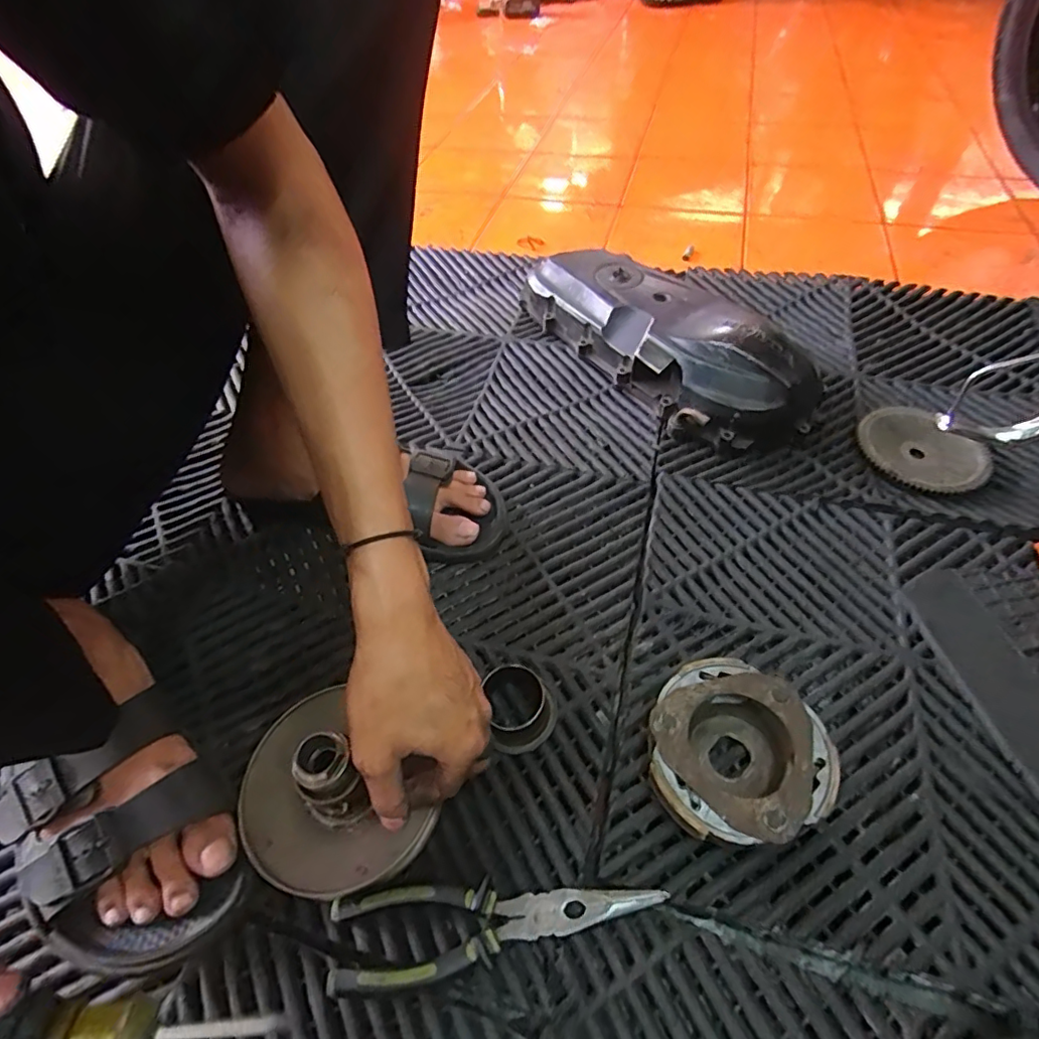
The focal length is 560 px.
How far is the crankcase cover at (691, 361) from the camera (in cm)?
63.3
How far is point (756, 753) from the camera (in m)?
0.357
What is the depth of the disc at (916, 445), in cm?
54.9
